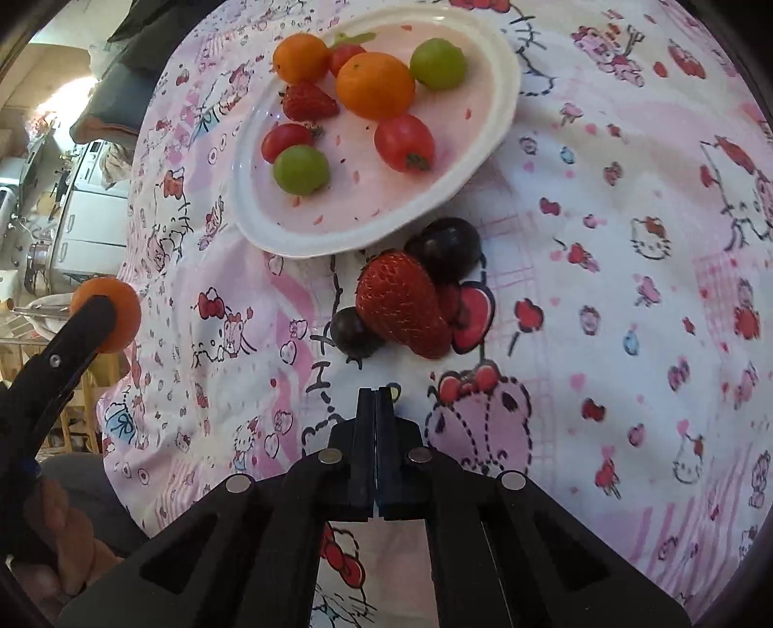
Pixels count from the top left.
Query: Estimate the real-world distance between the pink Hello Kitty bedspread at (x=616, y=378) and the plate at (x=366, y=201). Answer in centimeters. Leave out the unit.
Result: 14.1
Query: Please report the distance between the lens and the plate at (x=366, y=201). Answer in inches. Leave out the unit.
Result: 5.9
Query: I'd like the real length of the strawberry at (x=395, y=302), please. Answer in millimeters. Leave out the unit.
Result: 42
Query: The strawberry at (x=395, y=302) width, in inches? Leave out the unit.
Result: 1.1
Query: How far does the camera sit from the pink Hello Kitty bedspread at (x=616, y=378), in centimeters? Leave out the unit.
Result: 7.8
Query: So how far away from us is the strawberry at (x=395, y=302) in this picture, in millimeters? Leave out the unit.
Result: 106
